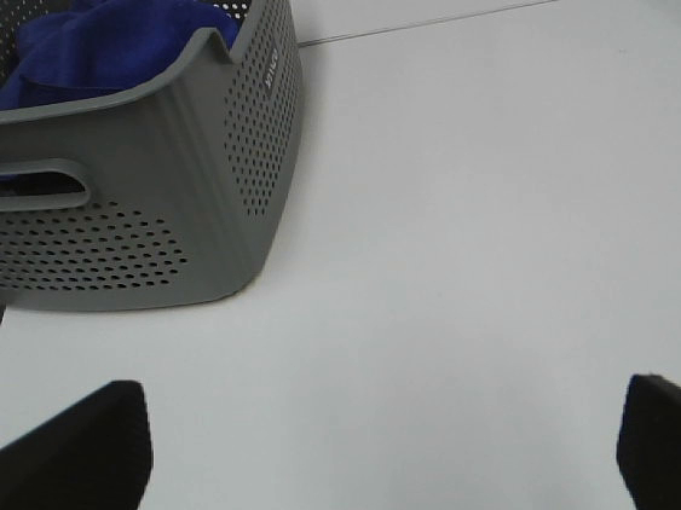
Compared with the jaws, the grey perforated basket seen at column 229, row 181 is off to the left.
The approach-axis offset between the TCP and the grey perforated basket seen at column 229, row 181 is 28.7 cm.
